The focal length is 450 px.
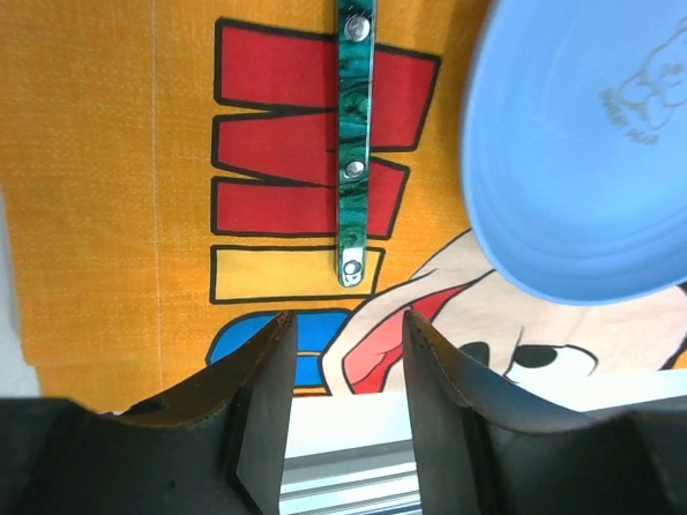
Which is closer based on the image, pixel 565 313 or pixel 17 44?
pixel 17 44

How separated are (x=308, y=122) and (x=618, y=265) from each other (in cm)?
16.8

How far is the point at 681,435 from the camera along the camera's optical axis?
3.2cm

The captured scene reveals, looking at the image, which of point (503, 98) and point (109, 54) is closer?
point (109, 54)

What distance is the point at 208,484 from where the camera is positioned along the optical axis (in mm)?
60

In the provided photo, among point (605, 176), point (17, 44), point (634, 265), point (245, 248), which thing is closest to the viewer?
point (17, 44)

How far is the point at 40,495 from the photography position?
3.3 cm

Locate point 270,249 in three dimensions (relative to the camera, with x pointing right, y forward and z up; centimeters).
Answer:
(-2.9, 18.1, 0.3)

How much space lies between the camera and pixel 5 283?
0.162m

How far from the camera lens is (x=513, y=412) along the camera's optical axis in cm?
6.7

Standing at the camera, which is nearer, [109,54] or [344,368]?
[109,54]

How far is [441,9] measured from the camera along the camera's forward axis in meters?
0.144

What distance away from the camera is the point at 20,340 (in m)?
0.176

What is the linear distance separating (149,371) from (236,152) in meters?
0.111

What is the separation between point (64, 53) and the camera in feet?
0.413

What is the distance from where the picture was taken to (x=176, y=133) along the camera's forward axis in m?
0.146

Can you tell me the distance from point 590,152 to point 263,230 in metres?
0.141

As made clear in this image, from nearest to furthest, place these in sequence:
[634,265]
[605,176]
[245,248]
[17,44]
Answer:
[17,44] → [245,248] → [605,176] → [634,265]

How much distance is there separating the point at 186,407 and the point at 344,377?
0.573 feet

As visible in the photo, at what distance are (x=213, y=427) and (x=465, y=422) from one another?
1.39 inches

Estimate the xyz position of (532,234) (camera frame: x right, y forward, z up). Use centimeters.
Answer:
(8.4, 19.8, 1.0)

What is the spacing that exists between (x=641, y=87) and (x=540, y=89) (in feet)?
0.156

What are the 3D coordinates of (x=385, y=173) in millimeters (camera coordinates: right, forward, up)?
(16, 175, 32)
